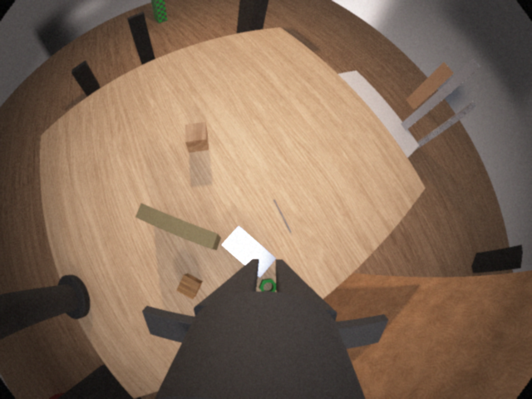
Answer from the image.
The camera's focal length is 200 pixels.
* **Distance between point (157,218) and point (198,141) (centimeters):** 15
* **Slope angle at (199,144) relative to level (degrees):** 88
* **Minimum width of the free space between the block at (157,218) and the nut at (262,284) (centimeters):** 9
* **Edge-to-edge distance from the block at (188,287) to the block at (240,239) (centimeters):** 7
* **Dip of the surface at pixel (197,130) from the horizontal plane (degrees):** 0
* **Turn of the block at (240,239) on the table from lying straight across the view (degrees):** 40
